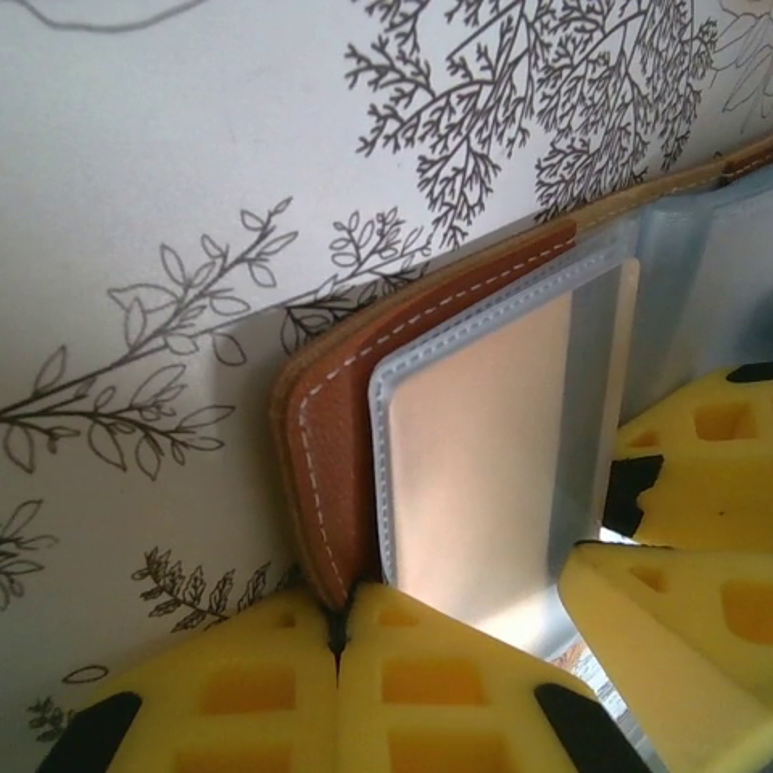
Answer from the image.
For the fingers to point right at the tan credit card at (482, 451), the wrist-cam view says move up.
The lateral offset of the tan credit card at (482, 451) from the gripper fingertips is 21 mm to the right.
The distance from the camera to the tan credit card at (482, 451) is 90 mm.
